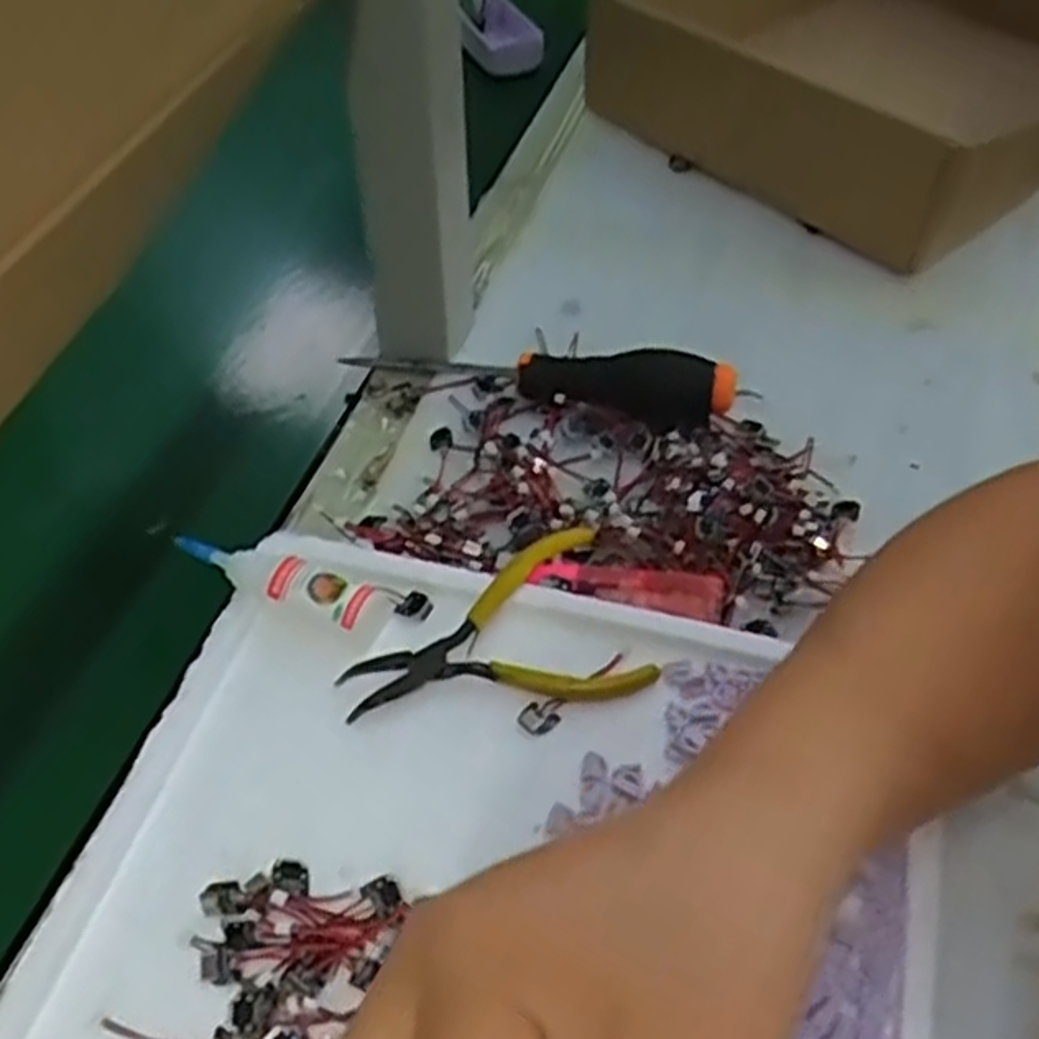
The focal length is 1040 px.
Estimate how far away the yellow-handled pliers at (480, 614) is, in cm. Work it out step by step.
Edges: (338, 683), (659, 669)
Physical size across the line of sight ≈ 12.2 cm
Size in the image = √((659 − 338)² + (683 − 669)²) = 321 px
Distance from the camera = focal length × physical size / size in the image = 1040 × 12.2 / 321 = 39.5 cm
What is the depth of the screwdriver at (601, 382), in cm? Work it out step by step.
Edges: (340, 362), (723, 362)
Physical size across the line of sight ≈ 18.4 cm
Size in the image = 723 − 340 = 383 px
Distance from the camera = focal length × physical size / size in the image = 1040 × 18.4 / 383 = 50.0 cm
